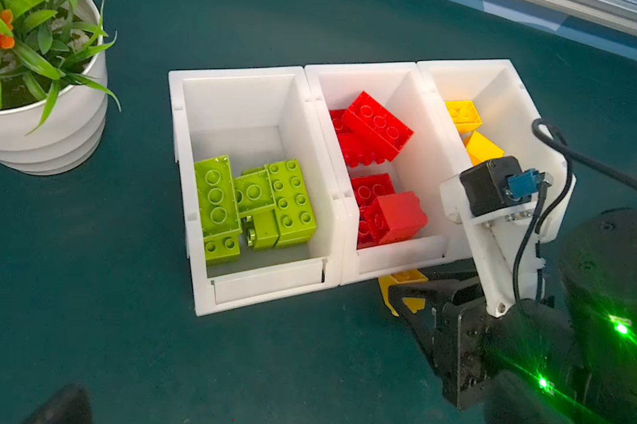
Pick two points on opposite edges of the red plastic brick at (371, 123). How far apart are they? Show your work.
Real size ≈ 6.4 cm
Endpoints: (350, 105), (401, 148)
Apparent size = sqrt((401 - 350)^2 + (148 - 105)^2) = 67 px
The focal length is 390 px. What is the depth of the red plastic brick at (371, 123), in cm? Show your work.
Depth = focal length * real size / apparent size = 390 * 6.4 / 67 = 37.3 cm
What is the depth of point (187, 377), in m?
0.301
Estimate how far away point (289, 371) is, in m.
0.318
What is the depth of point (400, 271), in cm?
33.9
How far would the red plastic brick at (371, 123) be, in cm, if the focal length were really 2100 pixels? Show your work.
Depth = focal length * real size / apparent size = 2100 * 6.4 / 67 = 200.6 cm
